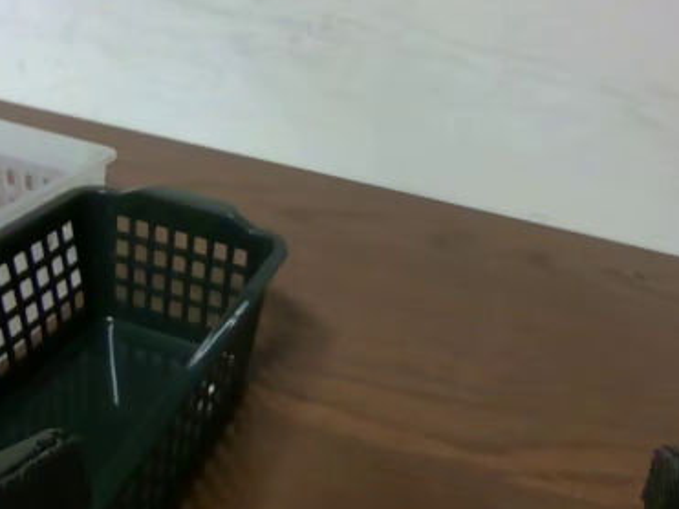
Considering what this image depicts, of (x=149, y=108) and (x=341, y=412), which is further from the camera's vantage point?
(x=149, y=108)

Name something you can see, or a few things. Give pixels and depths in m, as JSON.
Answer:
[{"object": "black basket", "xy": [55, 345], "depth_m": 0.336}]

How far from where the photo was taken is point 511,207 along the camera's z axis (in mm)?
588

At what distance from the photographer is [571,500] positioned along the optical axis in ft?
1.005

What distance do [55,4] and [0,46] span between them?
8.6 cm

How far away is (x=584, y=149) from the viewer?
1.785 ft

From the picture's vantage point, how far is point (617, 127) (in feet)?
1.734

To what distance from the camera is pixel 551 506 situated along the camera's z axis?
301 mm

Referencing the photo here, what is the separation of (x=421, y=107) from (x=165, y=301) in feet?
1.044

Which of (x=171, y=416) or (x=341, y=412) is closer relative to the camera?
(x=171, y=416)

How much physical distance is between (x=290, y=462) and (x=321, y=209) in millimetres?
290

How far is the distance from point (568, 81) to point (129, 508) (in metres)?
0.478

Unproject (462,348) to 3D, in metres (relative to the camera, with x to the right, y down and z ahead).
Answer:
(0.085, 0.065, 0.405)

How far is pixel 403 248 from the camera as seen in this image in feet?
1.684

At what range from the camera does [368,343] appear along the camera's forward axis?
15.53 inches

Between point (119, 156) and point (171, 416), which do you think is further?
point (119, 156)

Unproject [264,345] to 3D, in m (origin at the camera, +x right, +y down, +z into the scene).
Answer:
(-0.047, 0.058, 0.378)

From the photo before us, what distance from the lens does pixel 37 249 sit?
319 millimetres
